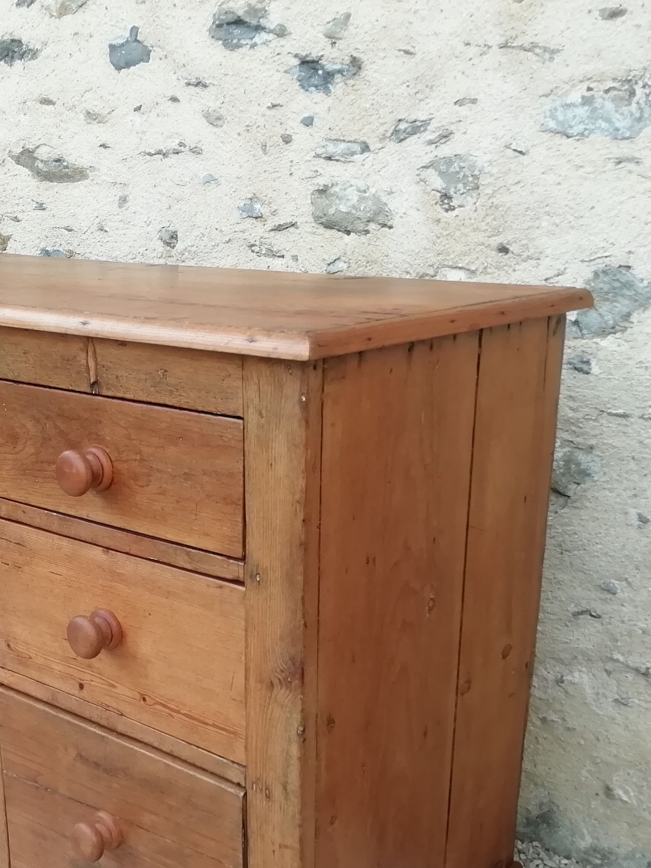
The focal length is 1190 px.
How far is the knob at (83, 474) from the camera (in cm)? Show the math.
Edges: (54, 471), (113, 471)
True span ~ 6.4 cm
Span in the image = 113 - 54 = 59 px
Depth = focal length * true span / span in the image = 1190 * 6.4 / 59 = 129.1 cm
